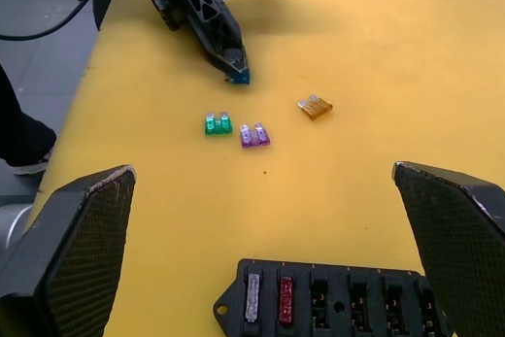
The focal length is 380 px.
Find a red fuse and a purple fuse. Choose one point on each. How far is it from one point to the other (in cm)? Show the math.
Red fuse: at (286, 283), depth ≈ 18.2 cm
Purple fuse: at (252, 139), depth ≈ 27.1 cm
Gap across the image ≈ 7.1 cm
Depth gap = 27.1 − 18.2 = 8.9 cm
Distance = √(gap across the image² + depth gap²) = √(7.1² + 8.9²) = 11.4 cm
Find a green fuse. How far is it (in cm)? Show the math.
Location: (221, 125)
Opposite edges: (205, 124), (231, 122)
Apparent size = √((231 − 205)² + (124 − 122)²) = 26 px
Physical size ≈ 1.8 cm
Depth = focal length × physical size ÷ apparent size = 380 × 1.8 ÷ 26 = 26.3 cm
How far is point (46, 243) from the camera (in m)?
0.063
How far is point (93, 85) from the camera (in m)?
0.315
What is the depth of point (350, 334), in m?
0.175
